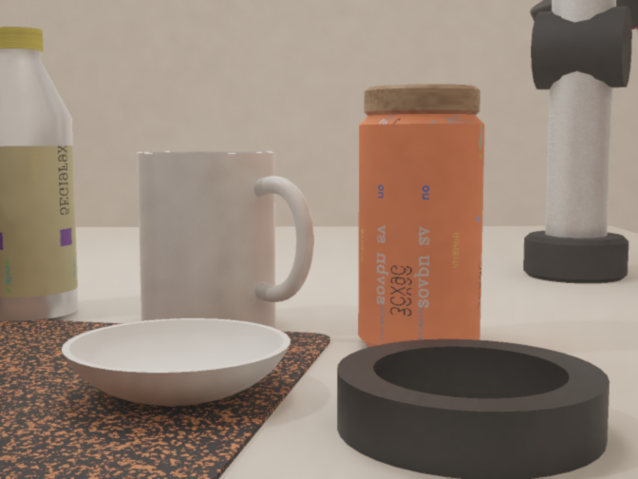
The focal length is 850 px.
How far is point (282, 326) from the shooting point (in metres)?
0.527

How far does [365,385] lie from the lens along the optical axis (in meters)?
0.317

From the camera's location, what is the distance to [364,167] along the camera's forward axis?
455 millimetres

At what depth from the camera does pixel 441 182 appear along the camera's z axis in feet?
1.427

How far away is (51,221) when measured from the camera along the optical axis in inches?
21.00

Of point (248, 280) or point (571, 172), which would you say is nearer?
point (248, 280)

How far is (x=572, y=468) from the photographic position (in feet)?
0.979

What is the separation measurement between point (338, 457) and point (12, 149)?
31.5 cm

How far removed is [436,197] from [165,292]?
16.2 centimetres

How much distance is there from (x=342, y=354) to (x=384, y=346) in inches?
3.29

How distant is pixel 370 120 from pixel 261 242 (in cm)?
9.8

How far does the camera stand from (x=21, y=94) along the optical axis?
52.2 centimetres

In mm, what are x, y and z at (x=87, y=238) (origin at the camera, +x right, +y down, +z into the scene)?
(-272, -2, 998)

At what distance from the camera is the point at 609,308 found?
584 millimetres

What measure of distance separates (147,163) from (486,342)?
217mm

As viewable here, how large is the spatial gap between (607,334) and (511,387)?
163 mm

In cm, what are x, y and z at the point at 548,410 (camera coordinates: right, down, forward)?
(7.8, 5.8, 29.0)

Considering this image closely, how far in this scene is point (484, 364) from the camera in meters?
0.375

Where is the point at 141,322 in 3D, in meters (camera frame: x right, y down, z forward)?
(-0.088, 0.041, 0.421)
